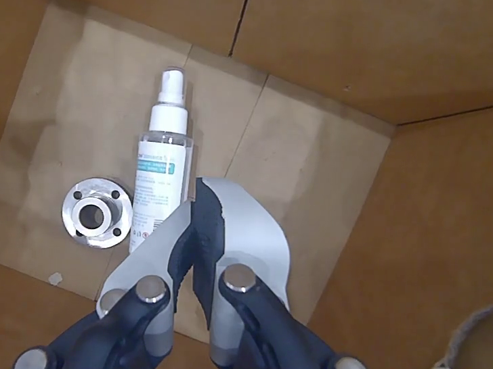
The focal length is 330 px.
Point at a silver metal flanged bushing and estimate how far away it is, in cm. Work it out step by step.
Location: (95, 211)
Edge pixels: (93, 246), (101, 178)
Apparent size = sqrt((101 - 93)**2 + (246 - 178)**2) = 68 px
True size ~ 5.4 cm
Depth = focal length * true size / apparent size = 330 * 5.4 / 68 = 26.2 cm
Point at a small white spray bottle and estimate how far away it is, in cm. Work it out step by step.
Location: (164, 147)
Edge pixels: (138, 158), (190, 163)
Apparent size = sqrt((190 - 138)**2 + (163 - 158)**2) = 52 px
True size ~ 3.6 cm
Depth = focal length * true size / apparent size = 330 * 3.6 / 52 = 22.8 cm
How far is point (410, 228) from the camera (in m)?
0.193
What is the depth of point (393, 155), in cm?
23.9
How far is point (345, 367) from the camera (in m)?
0.069
